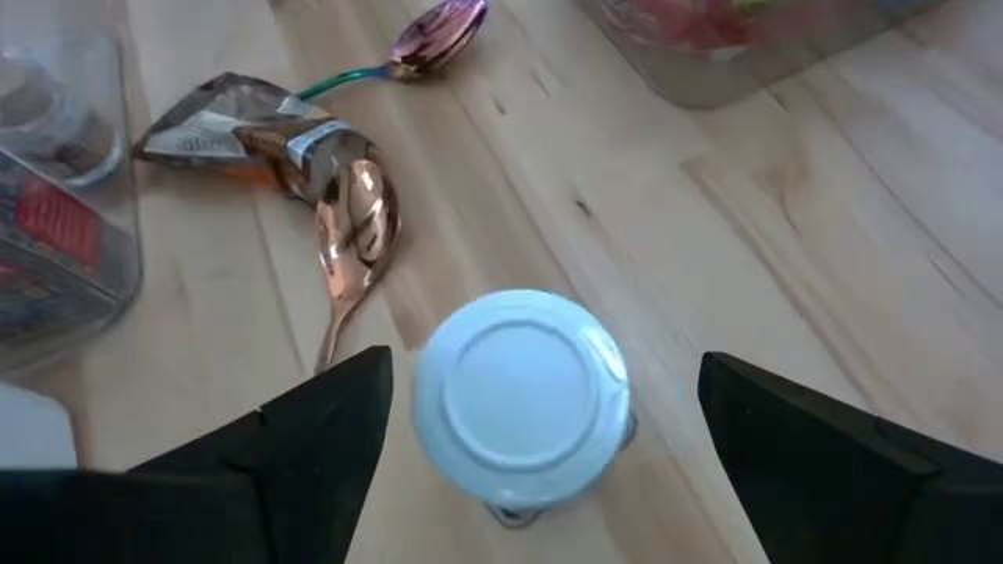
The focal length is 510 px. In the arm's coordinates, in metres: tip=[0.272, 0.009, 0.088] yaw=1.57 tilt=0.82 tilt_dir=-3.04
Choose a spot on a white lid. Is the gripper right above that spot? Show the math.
White lid: at (521, 398)
Spot straight below the gripper: (551, 371)
Error right in the image ≈ -0.006 m
Error up in the image ≈ -0.006 m
Image right, in the arm's axes = (cos(yaw), sin(yaw)) = (cos(1.57), sin(1.57)) = (0.001, 1.000)
Image up, in the arm's axes = (-sin(yaw), cos(yaw)) = (-1.000, 0.001)
Move = error right × image right + error up × image up = -0.006 × (0.001, 1.000) + (-0.006) × (-1.000, 0.001) = (0.006, -0.006) m
Goal = tip + move = (0.272, 0.009) + (0.006, -0.006) = (0.278, 0.003) m
Distance to move = √(0.006² + (-0.006)²) = 0.008 m
Lined up (within 0.02 m)? 0.008 < 0.02, so yes
